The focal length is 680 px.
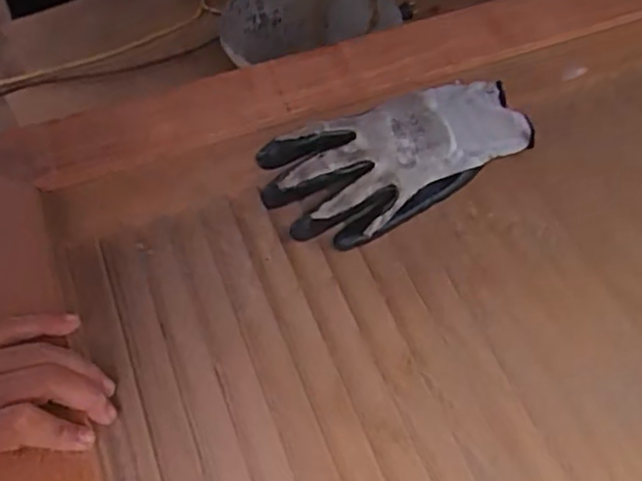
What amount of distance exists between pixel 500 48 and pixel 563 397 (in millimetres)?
291

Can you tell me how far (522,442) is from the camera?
0.425 metres

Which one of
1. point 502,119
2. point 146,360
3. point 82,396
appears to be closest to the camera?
point 82,396

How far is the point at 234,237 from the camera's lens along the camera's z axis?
520 mm

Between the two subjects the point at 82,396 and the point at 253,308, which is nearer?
the point at 82,396

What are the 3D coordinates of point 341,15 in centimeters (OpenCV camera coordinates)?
(3.4, -37.8, 113.6)

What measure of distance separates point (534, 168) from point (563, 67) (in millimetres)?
99

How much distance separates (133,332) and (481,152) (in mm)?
294

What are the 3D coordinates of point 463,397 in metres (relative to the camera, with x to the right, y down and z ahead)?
(0.094, 0.103, 0.446)

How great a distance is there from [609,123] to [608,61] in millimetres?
55

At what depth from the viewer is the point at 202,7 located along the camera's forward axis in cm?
133.1

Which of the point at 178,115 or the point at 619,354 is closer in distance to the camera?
the point at 619,354

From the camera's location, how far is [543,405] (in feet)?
1.431

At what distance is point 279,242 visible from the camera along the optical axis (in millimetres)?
508

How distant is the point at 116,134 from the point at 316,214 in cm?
18.4

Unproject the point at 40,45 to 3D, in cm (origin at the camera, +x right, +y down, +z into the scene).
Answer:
(-54.3, -37.8, 131.8)

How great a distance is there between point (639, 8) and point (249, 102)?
1.116 ft

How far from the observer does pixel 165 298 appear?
49.1 centimetres

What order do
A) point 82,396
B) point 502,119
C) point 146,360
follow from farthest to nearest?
1. point 502,119
2. point 146,360
3. point 82,396

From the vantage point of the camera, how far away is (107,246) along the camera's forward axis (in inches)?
20.05

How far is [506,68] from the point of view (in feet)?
1.849

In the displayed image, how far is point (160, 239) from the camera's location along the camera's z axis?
0.521 meters

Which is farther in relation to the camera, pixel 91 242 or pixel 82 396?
pixel 91 242
